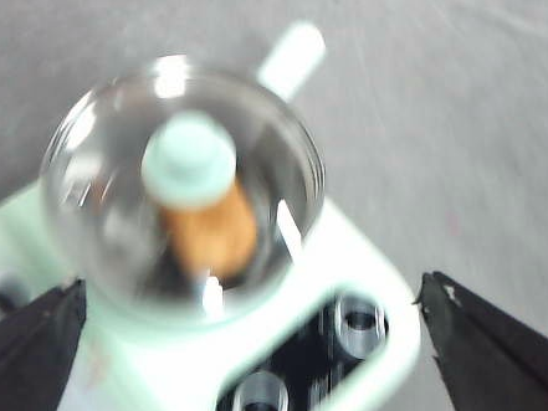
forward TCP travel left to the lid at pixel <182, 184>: 16.1 cm
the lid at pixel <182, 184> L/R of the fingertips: Left
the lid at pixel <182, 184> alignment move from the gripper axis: 3.9 cm left, 4.3 cm down
